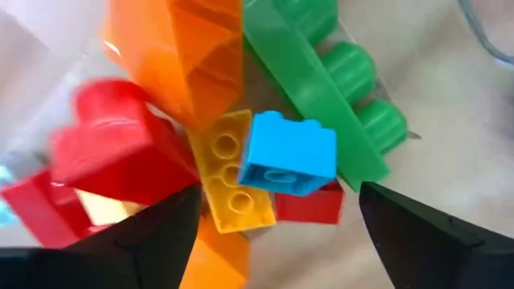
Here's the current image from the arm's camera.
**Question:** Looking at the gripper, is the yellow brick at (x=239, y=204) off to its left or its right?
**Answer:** left

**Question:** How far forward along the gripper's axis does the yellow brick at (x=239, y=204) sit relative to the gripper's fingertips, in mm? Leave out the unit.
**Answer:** 9

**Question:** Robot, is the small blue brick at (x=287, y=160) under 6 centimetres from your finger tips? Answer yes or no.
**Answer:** Yes.

